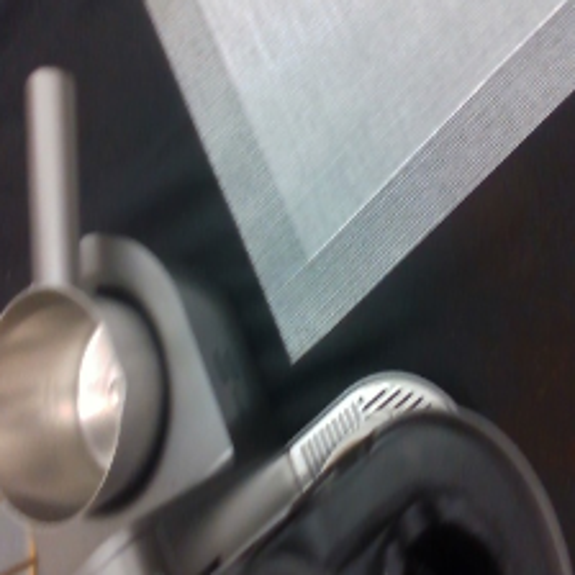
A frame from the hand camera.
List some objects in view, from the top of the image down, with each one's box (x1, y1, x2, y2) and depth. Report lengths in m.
gray placemat: [146, 0, 575, 359], 0.520 m
metal saucepan: [0, 69, 162, 521], 0.449 m

